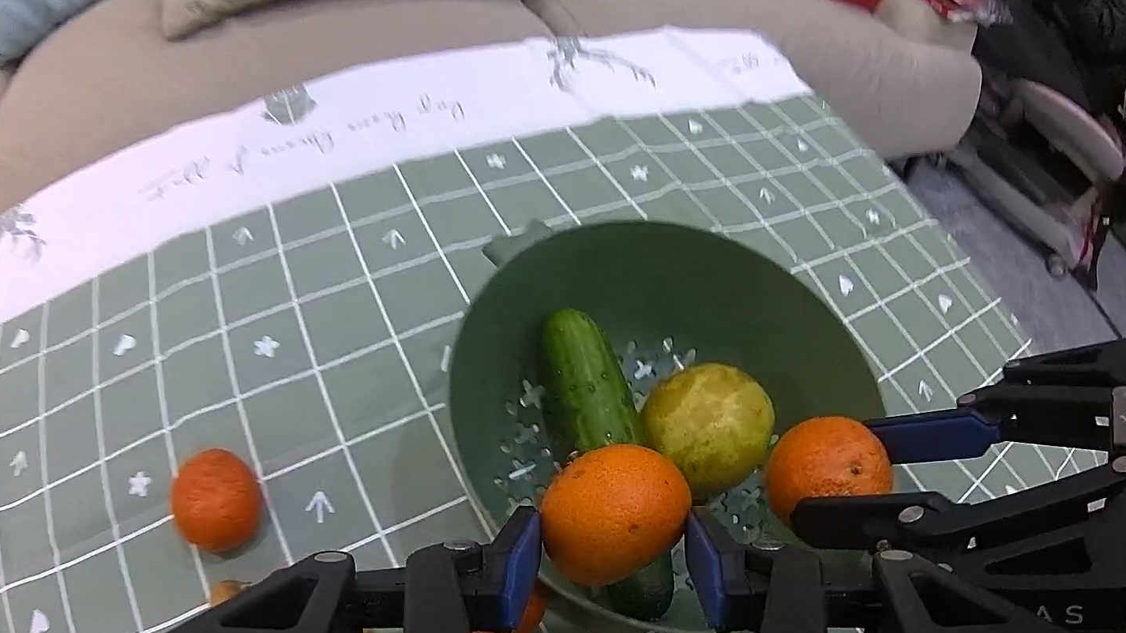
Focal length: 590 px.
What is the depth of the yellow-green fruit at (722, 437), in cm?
27.9
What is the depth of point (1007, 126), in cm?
166.1
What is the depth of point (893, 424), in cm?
20.1
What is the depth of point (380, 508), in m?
0.262
